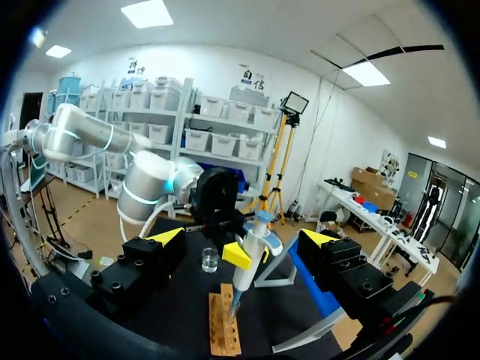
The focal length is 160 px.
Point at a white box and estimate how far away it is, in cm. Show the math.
Location: (196, 138)
Edges: (194, 149), (197, 130)
Span in the image = sqrt((197 - 194)**2 + (149 - 130)**2) = 19 px
Actual span ~ 22.0 cm
Depth = focal length * actual span / span in the image = 160 * 22.0 / 19 = 185.3 cm
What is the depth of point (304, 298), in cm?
44.1
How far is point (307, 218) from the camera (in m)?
2.683
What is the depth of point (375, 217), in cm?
139.9
